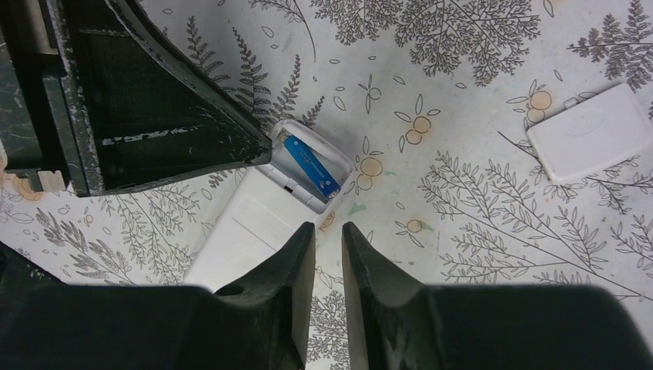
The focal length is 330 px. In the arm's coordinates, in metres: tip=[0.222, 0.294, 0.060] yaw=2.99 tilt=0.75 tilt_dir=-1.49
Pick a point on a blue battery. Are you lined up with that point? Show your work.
Blue battery: pixel (327, 185)
Spot straight below the gripper: (348, 205)
Offset right in the image ~ -0.007 m
Offset up in the image ~ 0.015 m
Image right, in the arm's axes = (cos(yaw), sin(yaw)) = (cos(2.99), sin(2.99)) = (-0.989, 0.151)
Image up, in the arm's axes = (-sin(yaw), cos(yaw)) = (-0.151, -0.989)
Move = offset right * image right + offset up * image up = -0.007 * (-0.989, 0.151) + 0.015 * (-0.151, -0.989) = (0.005, -0.016) m
Goal = tip + move = (0.222, 0.294) + (0.005, -0.016) = (0.227, 0.278) m
Distance to move = sqrt(0.005**2 + (-0.016)**2) = 0.017 m
Lined up (within 0.02 m)? 0.017 < 0.02, so yes
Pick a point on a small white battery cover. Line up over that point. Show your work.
Small white battery cover: pixel (599, 132)
Spot straight below the gripper: (348, 205)
Offset right in the image ~ 0.127 m
Offset up in the image ~ 0.042 m
Image right, in the arm's axes = (cos(yaw), sin(yaw)) = (cos(2.99), sin(2.99)) = (-0.989, 0.151)
Image up, in the arm's axes = (-sin(yaw), cos(yaw)) = (-0.151, -0.989)
Move = offset right * image right + offset up * image up = 0.127 * (-0.989, 0.151) + 0.042 * (-0.151, -0.989) = (-0.132, -0.022) m
Goal = tip + move = (0.222, 0.294) + (-0.132, -0.022) = (0.090, 0.272) m
Distance to move = sqrt((-0.132)**2 + (-0.022)**2) = 0.134 m
Lined up before the move (within 0.02 m)? 0.134 >= 0.02, so no
